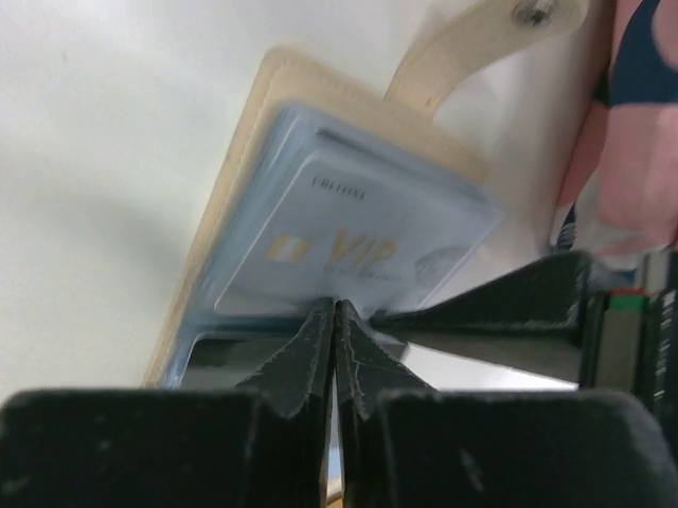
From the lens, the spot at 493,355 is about 14.5 cm away.
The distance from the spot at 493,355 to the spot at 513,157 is 8.8 cm.
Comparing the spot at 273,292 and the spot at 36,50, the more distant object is the spot at 273,292.
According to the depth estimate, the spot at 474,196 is 15.5 cm from the camera.
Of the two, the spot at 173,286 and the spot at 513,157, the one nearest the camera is the spot at 173,286.
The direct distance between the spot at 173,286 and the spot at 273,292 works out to 2.8 cm.
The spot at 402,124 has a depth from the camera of 14.4 cm.
